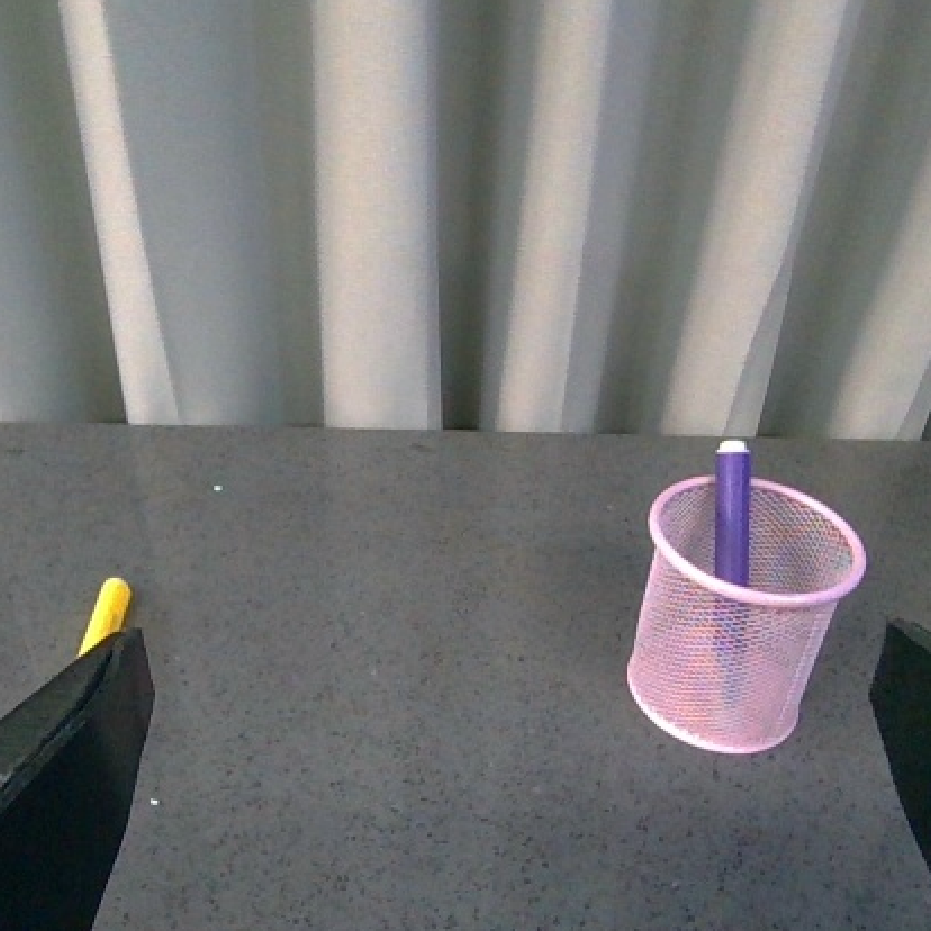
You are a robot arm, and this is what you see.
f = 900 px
The jaws are nearer to one of the purple pen and the yellow marker, namely the purple pen.
